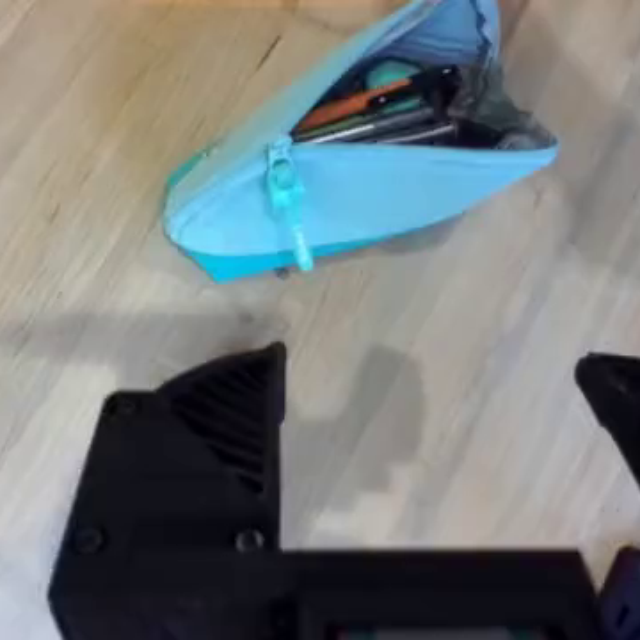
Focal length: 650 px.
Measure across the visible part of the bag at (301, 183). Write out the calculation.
Real span ~ 23.2 cm
Opposite edges: (182, 250), (500, 72)
Apparent span = sqrt((500 - 182)**2 + (250 - 72)**2) = 364 px
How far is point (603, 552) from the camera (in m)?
0.440
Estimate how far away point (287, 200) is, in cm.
34.2
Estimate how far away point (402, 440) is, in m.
0.422
